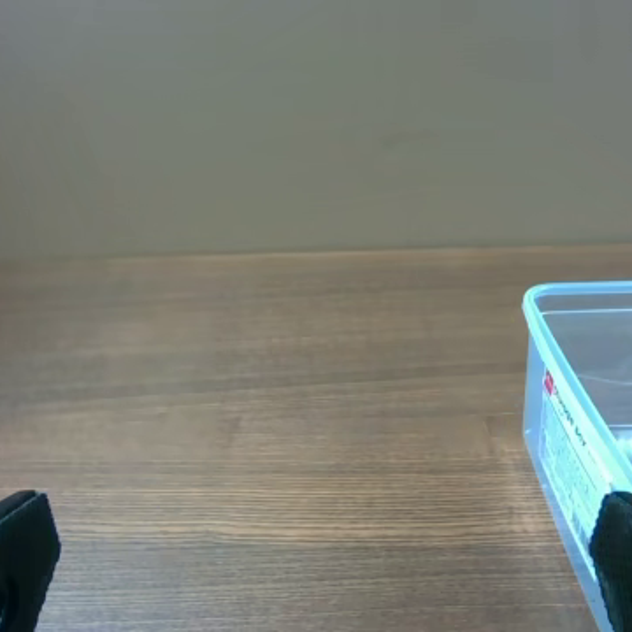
- Would the gripper still be short of the label seen at [580, 476] after advancing 30 centimeters in the direction it points? (yes/no)
= No.
- left or right for the label seen at [580, 476]
= right
